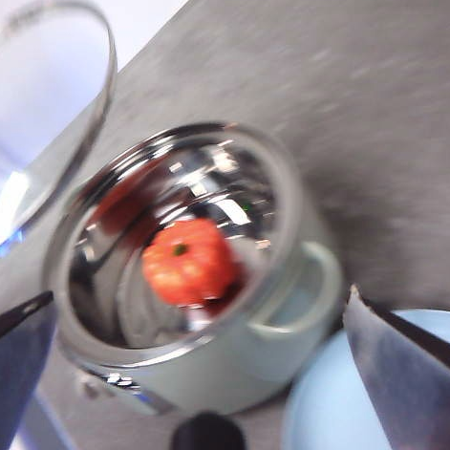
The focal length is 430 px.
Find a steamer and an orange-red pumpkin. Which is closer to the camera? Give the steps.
Steamer: at (270, 365), depth: about 31.6 cm
Orange-red pumpkin: at (186, 261), depth: about 35.8 cm
Compare the depths: 31.6 < 35.8
Closer to the camera: steamer
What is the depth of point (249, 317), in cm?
27.8
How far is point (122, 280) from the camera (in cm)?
45.0
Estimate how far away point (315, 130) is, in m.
0.522
